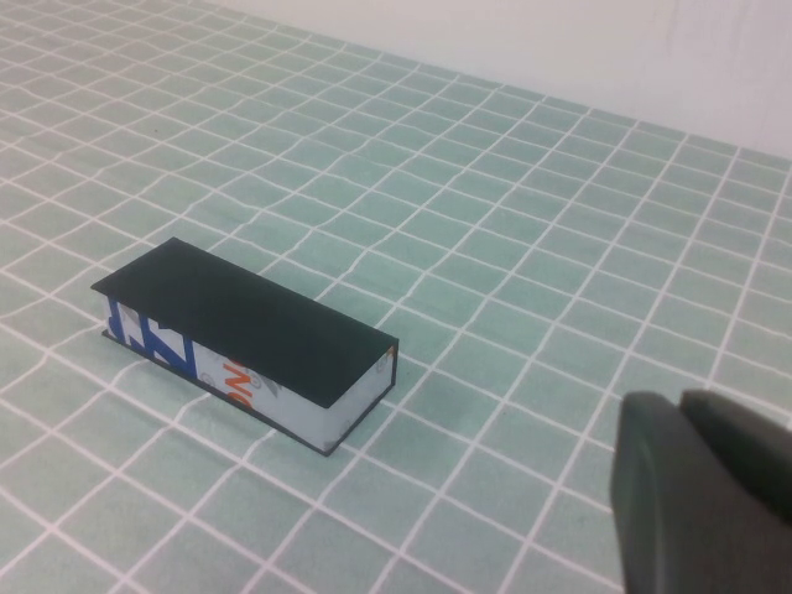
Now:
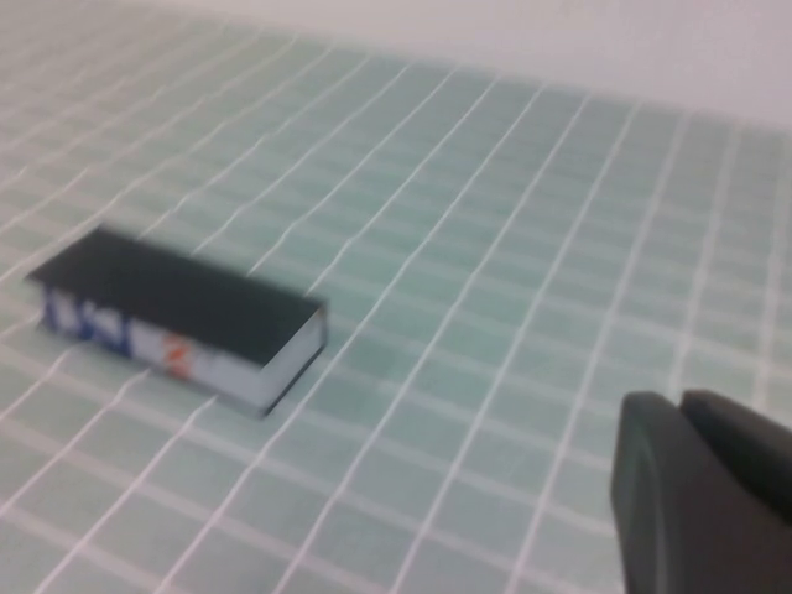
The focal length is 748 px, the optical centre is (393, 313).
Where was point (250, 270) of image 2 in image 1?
[320, 294]
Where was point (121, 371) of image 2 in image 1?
[181, 394]
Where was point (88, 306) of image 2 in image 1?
[151, 324]
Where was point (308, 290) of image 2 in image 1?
[379, 321]
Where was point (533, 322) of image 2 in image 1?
[620, 379]
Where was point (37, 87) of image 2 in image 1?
[121, 88]
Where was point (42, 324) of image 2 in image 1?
[104, 336]
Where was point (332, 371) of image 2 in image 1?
[400, 414]
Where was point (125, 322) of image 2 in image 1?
[187, 344]
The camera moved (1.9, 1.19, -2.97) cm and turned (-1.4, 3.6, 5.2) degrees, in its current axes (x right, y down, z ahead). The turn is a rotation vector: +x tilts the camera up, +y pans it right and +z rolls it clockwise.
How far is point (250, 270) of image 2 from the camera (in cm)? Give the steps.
Same point in image 1: (320, 294)
Lens distortion: small
Corrected for the turn = (320, 294) rotated by (1.4, -3.6, -5.2) degrees = (270, 284)
Disparity in x = 270 - 250 = 20 px
Pixels from centre = 270 - 393 = -123 px
Depth = (focal length * move right - pixels from centre * move ahead) / disparity = (748 * 1.9 - (-123) * (-2.97)) / 20 = (1421.2 - 365.31) / 20 = 1055.89 / 20 = 52.8 cm
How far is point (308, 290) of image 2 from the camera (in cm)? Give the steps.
Same point in image 1: (379, 321)
Lens distortion: small
Corrected for the turn = (379, 321) rotated by (1.4, -3.6, -5.2) degrees = (332, 306)
Disparity in x = 332 - 308 = 24 px
Pixels from centre = 332 - 393 = -61 px
Depth = (focal length * move right - pixels from centre * move ahead) / disparity = (748 * 1.9 - (-61) * (-2.97)) / 24 = (1421.2 - 181.17) / 24 = 1240.03 / 24 = 51.7 cm
